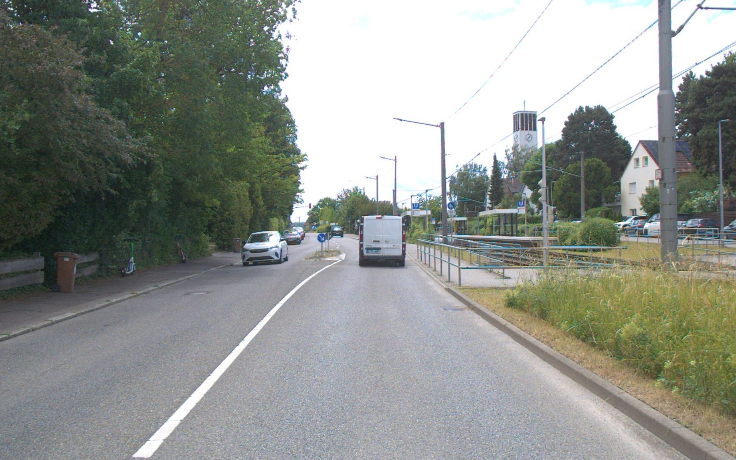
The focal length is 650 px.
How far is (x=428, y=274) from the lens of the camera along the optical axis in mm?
21515

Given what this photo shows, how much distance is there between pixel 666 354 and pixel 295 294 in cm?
1000

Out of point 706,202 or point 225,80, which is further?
point 706,202

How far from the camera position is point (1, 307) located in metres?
12.6

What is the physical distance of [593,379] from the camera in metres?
6.41

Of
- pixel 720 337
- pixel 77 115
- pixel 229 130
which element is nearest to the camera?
pixel 720 337

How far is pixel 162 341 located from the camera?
29.1ft

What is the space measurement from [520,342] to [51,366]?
229 inches

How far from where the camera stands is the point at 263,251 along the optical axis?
28.7 metres

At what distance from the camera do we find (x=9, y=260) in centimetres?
1454

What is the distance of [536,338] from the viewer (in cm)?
836

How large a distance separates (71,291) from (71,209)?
252 centimetres

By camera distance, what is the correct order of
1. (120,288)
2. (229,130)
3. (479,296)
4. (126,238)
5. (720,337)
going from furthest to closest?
(229,130) → (126,238) → (120,288) → (479,296) → (720,337)

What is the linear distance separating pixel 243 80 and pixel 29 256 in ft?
36.8

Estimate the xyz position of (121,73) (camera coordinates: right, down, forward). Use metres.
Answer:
(-6.70, -4.07, 17.69)

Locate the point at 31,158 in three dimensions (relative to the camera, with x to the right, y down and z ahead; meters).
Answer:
(-7.11, -1.44, 13.77)

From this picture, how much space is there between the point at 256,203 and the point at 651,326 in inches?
2148

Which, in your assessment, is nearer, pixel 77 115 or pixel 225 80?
pixel 77 115

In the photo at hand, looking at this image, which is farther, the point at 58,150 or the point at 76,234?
the point at 76,234

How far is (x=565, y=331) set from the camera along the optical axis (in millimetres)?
8559

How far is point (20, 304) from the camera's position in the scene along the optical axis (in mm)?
13236

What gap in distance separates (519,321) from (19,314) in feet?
28.7

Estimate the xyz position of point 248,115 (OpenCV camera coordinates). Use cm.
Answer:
(-553, -503, 2995)
